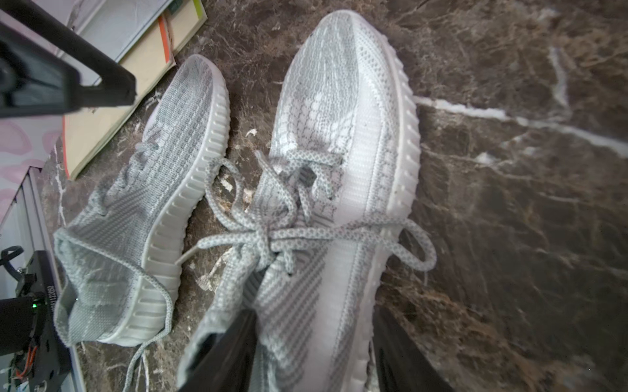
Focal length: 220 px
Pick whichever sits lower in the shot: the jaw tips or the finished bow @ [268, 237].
the jaw tips
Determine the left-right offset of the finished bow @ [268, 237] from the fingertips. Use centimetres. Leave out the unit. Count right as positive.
-1.9
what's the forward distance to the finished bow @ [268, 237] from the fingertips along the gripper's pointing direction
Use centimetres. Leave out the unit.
1.3
